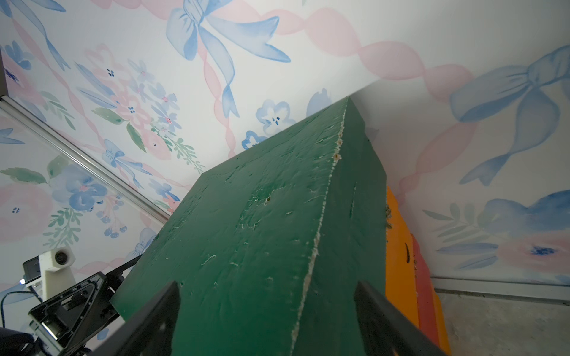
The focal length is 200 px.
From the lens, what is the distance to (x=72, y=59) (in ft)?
1.318

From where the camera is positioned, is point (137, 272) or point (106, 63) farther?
point (106, 63)

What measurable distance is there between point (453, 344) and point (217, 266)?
0.492 m

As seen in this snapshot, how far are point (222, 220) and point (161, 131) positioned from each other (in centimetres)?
34.7

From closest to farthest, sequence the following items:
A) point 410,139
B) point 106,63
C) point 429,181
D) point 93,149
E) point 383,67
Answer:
point 383,67 < point 410,139 < point 429,181 < point 106,63 < point 93,149

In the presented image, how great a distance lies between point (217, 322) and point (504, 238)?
460 mm

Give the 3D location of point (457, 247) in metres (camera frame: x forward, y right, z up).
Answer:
(0.376, 0.350, -0.121)

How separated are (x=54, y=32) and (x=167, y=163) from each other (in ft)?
1.000

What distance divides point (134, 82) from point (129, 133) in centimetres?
16.8

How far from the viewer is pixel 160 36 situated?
0.309 metres

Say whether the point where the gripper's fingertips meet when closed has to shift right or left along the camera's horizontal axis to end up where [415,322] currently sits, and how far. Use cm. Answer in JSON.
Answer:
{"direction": "right", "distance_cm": 17.1}

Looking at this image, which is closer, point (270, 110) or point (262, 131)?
point (270, 110)

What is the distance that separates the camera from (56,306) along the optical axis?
0.256m

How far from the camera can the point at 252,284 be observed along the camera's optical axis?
131 mm

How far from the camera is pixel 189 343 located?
0.441 feet

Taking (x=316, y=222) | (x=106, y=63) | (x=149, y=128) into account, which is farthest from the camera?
(x=149, y=128)

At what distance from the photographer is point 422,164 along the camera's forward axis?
0.963 feet

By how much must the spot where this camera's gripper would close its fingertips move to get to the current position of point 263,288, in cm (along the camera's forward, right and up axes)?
(2.7, -0.6, -1.2)

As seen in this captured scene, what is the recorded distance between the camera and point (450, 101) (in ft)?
0.763

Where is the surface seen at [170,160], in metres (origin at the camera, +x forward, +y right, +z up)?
(0.534, -0.271, 0.045)

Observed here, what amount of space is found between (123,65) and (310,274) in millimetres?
467

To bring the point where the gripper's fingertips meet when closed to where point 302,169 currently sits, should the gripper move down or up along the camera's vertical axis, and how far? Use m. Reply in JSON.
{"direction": "up", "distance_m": 0.058}

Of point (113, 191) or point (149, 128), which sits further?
point (113, 191)

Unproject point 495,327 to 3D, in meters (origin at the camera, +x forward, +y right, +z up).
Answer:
(0.356, 0.398, -0.247)

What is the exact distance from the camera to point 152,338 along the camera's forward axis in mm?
73

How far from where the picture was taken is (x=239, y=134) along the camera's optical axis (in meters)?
0.388

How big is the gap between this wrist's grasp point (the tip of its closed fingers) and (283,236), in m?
0.047
